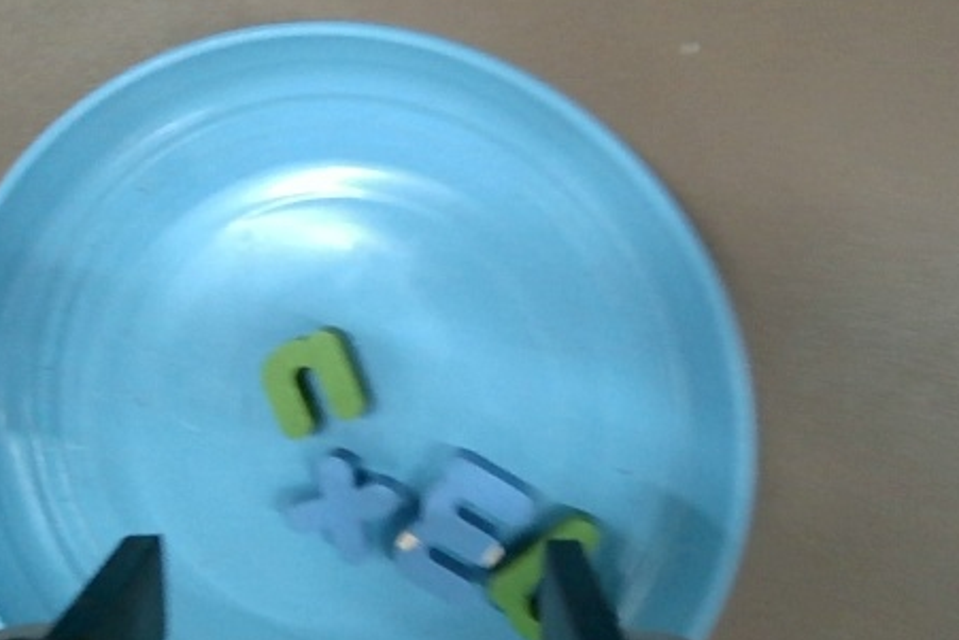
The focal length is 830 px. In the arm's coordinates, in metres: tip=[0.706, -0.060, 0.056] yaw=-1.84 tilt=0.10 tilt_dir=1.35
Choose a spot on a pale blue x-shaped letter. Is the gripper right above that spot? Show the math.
Pale blue x-shaped letter: at (347, 504)
Going straight down, the gripper lands at: (381, 512)
Gap right in the image ~ -0.010 m
Gap up in the image ~ 0.001 m
Image right, in the arm's axes = (cos(yaw), sin(yaw)) = (cos(-1.84), sin(-1.84)) = (-0.266, -0.964)
Image up, in the arm's axes = (-sin(yaw), cos(yaw)) = (0.964, -0.266)
Move = gap right * image right + gap up * image up = -0.010 * (-0.266, -0.964) + 0.001 * (0.964, -0.266) = (0.004, 0.009) m
Target = tip + move = (0.706, -0.060) + (0.004, 0.009) = (0.710, -0.051) m
Distance to move = sqrt(0.004**2 + 0.009**2) = 0.010 m
Lined up (within 0.02 m)? 0.010 < 0.02, so yes
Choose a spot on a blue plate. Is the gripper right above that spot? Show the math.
Blue plate: at (101, 239)
Going straight down, the gripper lands at: (381, 512)
Gap right in the image ~ -0.069 m
Gap up in the image ~ 0.071 m
Image right, in the arm's axes = (cos(yaw), sin(yaw)) = (cos(-1.84), sin(-1.84)) = (-0.266, -0.964)
Image up, in the arm's axes = (-sin(yaw), cos(yaw)) = (0.964, -0.266)
Move = gap right * image right + gap up * image up = -0.069 * (-0.266, -0.964) + 0.071 * (0.964, -0.266) = (0.087, 0.048) m
Target = tip + move = (0.706, -0.060) + (0.087, 0.048) = (0.793, -0.012) m
Distance to move = sqrt(0.087**2 + 0.048**2) = 0.099 m
Lined up (within 0.02 m)? 0.099 >= 0.02, so no
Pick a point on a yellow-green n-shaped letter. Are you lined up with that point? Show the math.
Yellow-green n-shaped letter: at (317, 377)
Going straight down, the gripper lands at: (381, 512)
Gap right in the image ~ -0.017 m
Gap up in the image ~ 0.034 m
Image right, in the arm's axes = (cos(yaw), sin(yaw)) = (cos(-1.84), sin(-1.84)) = (-0.266, -0.964)
Image up, in the arm's axes = (-sin(yaw), cos(yaw)) = (0.964, -0.266)
Move = gap right * image right + gap up * image up = -0.017 * (-0.266, -0.964) + 0.034 * (0.964, -0.266) = (0.037, 0.007) m
Target = tip + move = (0.706, -0.060) + (0.037, 0.007) = (0.743, -0.053) m
Distance to move = sqrt(0.037**2 + 0.007**2) = 0.038 m
Lined up (within 0.02 m)? 0.038 >= 0.02, so no
